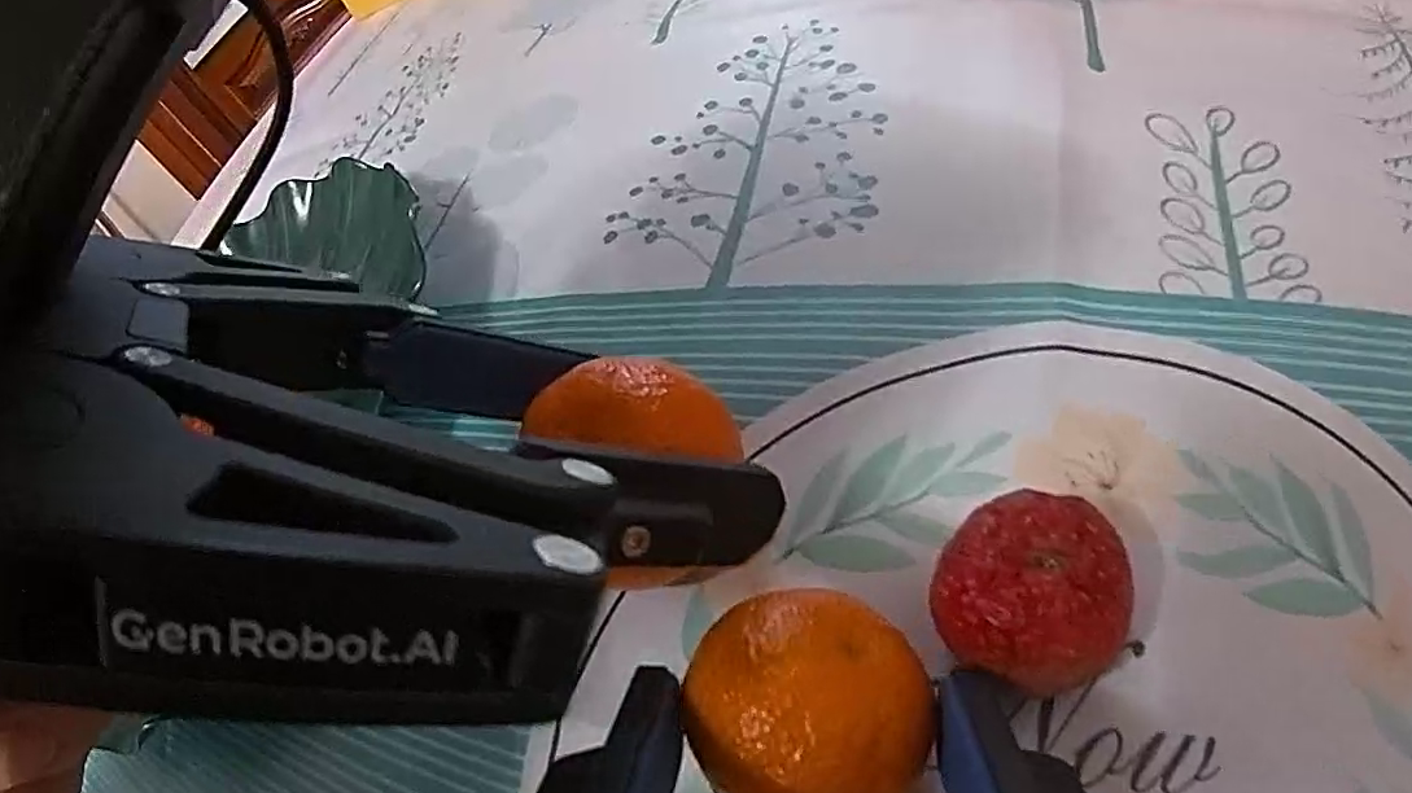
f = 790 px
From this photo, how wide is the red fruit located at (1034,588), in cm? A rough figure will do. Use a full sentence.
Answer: The span of the red fruit located at (1034,588) from edge to edge is 3 centimeters.
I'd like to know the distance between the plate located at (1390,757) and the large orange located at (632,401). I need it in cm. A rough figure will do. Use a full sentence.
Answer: distance from the plate located at (1390,757) to the large orange located at (632,401) is roughly 15 centimeters
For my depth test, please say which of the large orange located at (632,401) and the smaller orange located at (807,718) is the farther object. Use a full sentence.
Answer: From the camera's viewpoint, the farther of the large orange located at (632,401) and the smaller orange located at (807,718) is the large orange.
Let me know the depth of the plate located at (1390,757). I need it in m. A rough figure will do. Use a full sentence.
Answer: The estimated depth of the plate located at (1390,757) from the camera is 0.11 meters.
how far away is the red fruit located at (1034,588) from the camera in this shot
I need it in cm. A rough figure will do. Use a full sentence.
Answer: The range from the camera to the red fruit located at (1034,588) is 11 centimeters.
